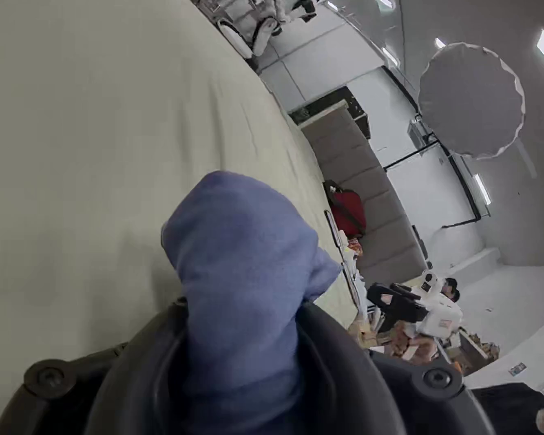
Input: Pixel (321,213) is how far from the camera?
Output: ~0.878 m
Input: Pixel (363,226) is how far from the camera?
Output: ~1.097 m
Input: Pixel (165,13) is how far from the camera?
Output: ~0.326 m
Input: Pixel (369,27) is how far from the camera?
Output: ~5.863 m
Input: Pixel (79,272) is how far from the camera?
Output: ~0.096 m
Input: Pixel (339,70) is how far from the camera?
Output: ~2.580 m
